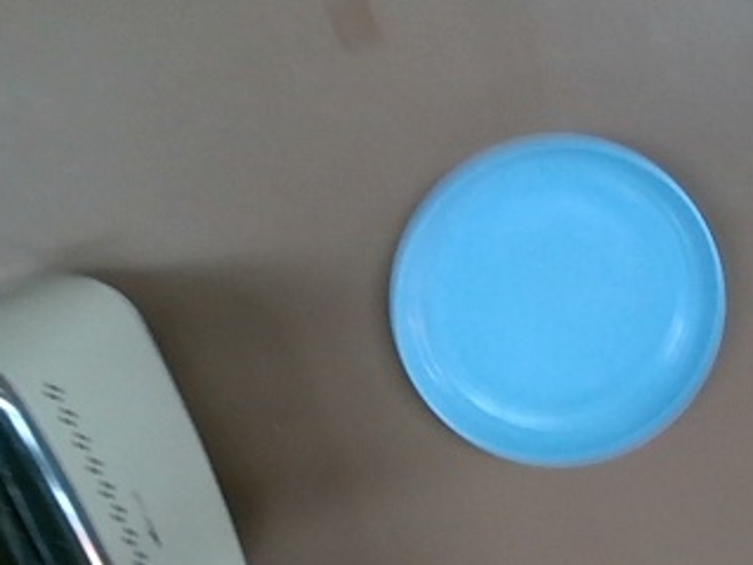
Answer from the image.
Horizontal move in the image needed to bring the toaster @ x=15, y=438 to the blue plate @ x=560, y=284: right.
In image terms, the vertical direction the blue plate @ x=560, y=284 must move to reach the toaster @ x=15, y=438 is down.
